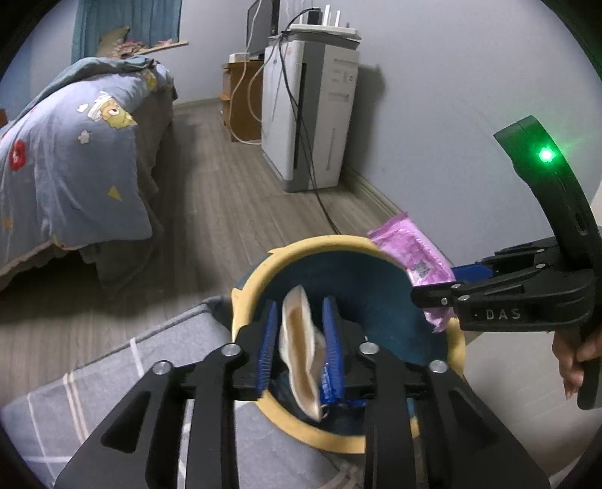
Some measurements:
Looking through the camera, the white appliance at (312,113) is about 26.7 inches away.
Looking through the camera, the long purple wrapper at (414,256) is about 7.3 inches away.
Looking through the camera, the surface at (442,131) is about 18.8 inches away.
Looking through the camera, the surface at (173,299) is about 19.8 inches away.
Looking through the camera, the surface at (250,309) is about 8.8 inches away.
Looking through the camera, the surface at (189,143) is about 48.5 inches away.
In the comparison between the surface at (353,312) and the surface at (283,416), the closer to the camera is the surface at (283,416).
